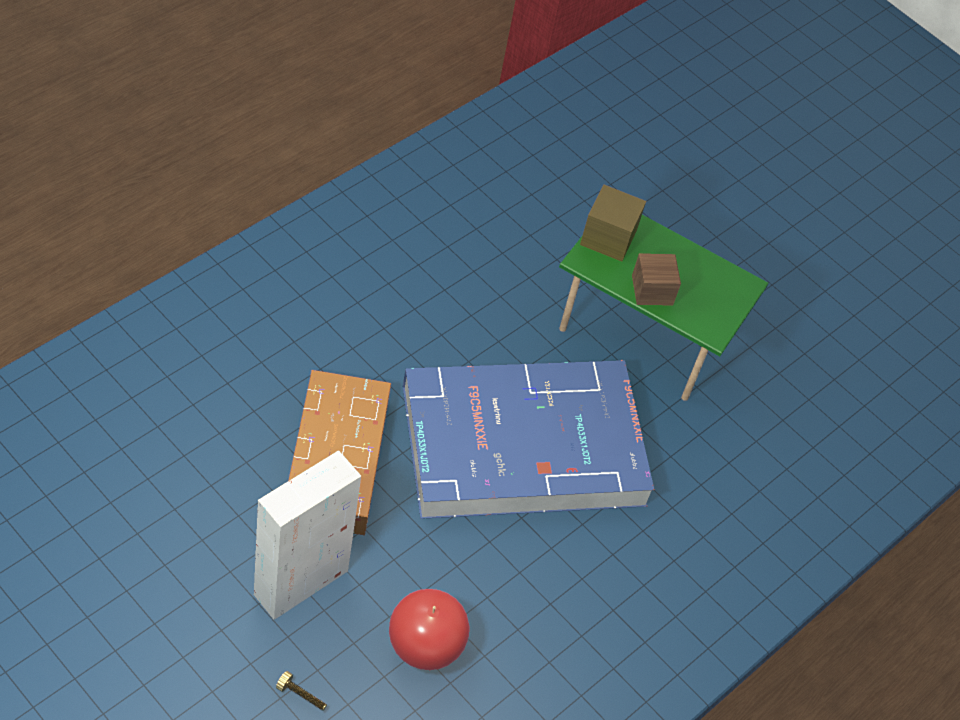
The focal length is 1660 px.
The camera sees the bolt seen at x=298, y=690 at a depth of 1.57 meters.
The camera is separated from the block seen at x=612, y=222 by 1.76 meters.
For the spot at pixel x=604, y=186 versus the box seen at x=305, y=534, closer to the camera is the box seen at x=305, y=534.
